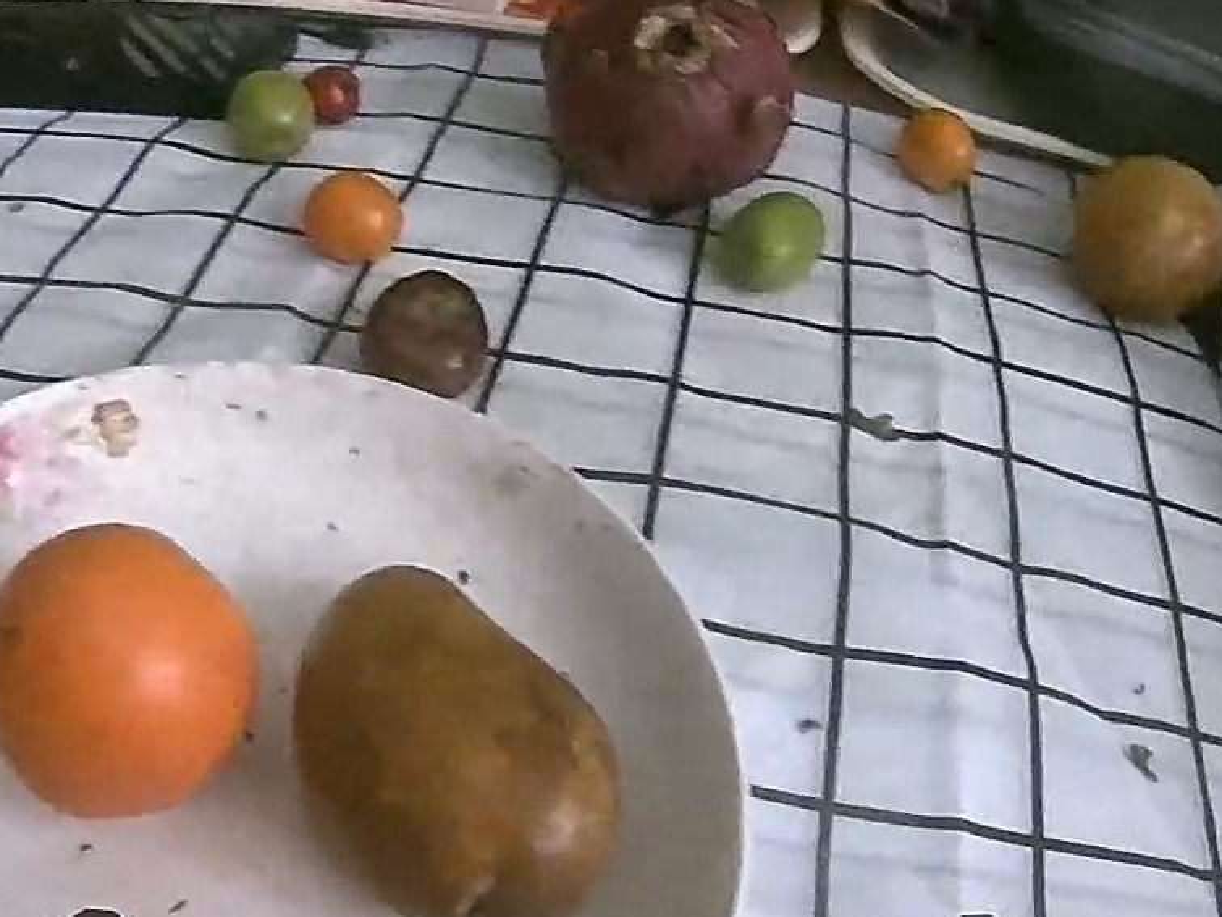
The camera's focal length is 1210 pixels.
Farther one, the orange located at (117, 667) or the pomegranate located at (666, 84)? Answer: The pomegranate
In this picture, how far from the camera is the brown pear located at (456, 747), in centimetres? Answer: 19.2 centimetres
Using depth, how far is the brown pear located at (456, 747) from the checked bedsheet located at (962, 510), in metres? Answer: 0.165 metres
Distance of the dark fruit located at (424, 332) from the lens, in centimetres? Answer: 29.3 centimetres
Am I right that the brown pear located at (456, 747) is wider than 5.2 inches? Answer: No
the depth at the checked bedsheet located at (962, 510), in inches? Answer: 11.6 inches
